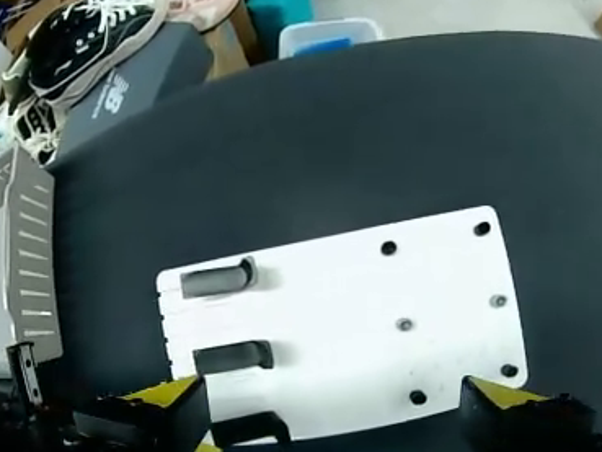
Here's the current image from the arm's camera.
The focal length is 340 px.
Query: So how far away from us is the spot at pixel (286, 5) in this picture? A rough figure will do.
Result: roughly 94 cm
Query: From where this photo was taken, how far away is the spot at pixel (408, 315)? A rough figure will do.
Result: roughly 25 cm
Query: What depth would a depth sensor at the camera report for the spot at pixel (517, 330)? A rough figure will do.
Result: roughly 23 cm
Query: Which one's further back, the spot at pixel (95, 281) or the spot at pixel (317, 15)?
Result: the spot at pixel (317, 15)
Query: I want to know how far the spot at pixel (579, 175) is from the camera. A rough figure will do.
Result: roughly 26 cm
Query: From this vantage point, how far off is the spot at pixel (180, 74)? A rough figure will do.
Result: roughly 55 cm
